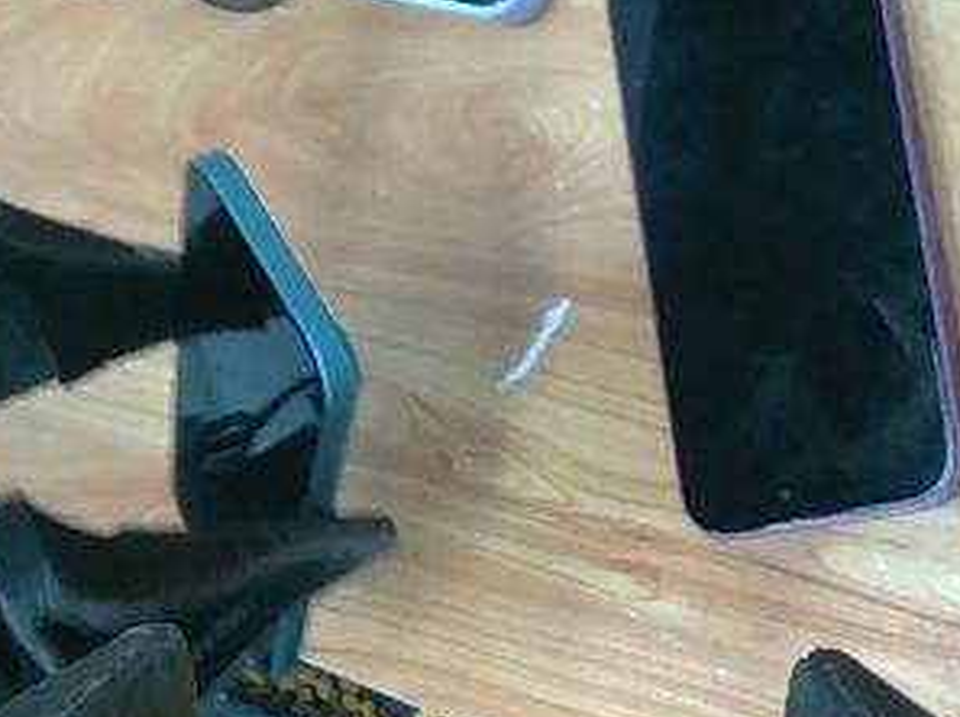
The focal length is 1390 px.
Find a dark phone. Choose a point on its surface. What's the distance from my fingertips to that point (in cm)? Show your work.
Where the fingertips would meet: pixel (483, 660), depth ~ 14.9 cm
Dark phone: pixel (263, 373), depth ~ 29.7 cm
Forward = object depth - fingertip depth = 29.7 - 14.9 = 14.8 cm
Right of the fingertips ~ -5.3 cm
Down from the fingertips ~ -4.4 cm
Total distance = sqrt(forward**2 + right**2 + down**2) = sqrt(14.8**2 + (-5.3)**2 + (-4.4)**2) = 16.3 cm
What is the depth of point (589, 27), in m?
0.36
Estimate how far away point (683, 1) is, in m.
0.33
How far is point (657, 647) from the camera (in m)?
0.36
